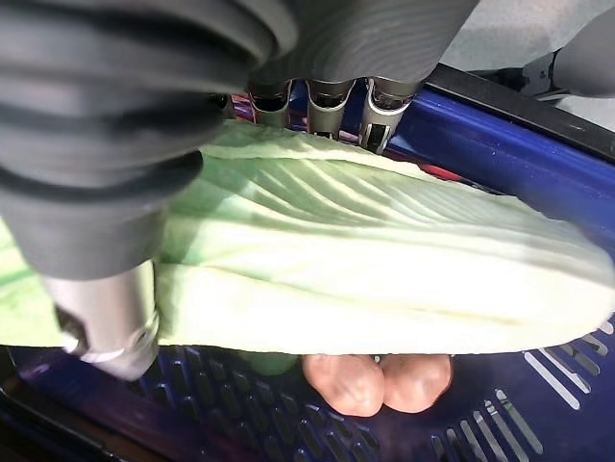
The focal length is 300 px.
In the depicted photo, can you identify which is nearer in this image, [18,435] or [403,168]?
[403,168]

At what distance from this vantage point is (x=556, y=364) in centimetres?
26.3

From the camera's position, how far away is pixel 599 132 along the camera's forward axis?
136 mm

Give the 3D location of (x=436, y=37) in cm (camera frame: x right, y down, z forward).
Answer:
(3.5, -5.0, 7.3)

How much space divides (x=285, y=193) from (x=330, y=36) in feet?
0.130

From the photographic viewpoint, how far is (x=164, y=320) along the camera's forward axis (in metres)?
0.092

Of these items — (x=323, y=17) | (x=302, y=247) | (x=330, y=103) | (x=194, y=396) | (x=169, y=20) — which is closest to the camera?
(x=169, y=20)

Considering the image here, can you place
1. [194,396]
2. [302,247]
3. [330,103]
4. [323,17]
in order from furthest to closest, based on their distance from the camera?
[194,396] → [330,103] → [302,247] → [323,17]

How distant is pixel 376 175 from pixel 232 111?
0.190 ft

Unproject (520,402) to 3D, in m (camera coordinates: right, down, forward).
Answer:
(0.212, 0.146, 0.282)

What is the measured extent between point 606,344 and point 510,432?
11.7cm

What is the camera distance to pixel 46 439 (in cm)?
21.4

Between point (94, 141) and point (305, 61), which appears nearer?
point (94, 141)

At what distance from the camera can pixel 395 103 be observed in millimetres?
101

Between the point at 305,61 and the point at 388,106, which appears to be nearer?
the point at 305,61

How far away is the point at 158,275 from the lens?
0.088 meters

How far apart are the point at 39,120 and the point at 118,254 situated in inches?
1.06

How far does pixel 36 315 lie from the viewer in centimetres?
8.5

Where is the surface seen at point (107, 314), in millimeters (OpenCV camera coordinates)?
(-42, 16, 69)

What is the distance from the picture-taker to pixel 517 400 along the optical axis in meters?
0.285

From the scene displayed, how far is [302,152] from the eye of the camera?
0.098m
